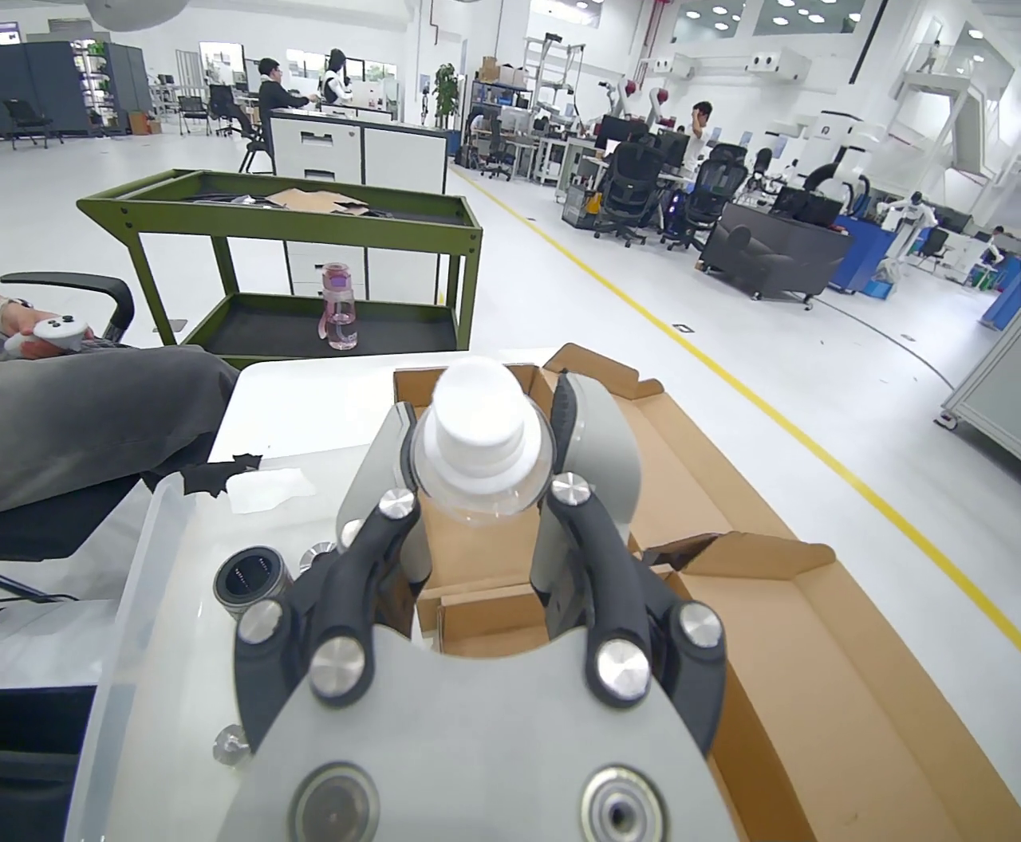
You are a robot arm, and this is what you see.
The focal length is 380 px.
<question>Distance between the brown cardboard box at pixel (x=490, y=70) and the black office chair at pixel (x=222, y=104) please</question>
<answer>approximately 153.5 inches</answer>
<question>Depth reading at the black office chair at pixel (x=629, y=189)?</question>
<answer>approximately 150.5 inches</answer>
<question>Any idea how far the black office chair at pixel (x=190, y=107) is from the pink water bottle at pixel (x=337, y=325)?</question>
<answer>approximately 287.5 inches</answer>
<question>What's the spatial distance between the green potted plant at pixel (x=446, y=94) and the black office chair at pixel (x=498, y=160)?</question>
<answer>approximately 52.2 inches</answer>
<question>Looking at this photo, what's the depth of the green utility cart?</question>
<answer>approximately 39.8 inches</answer>
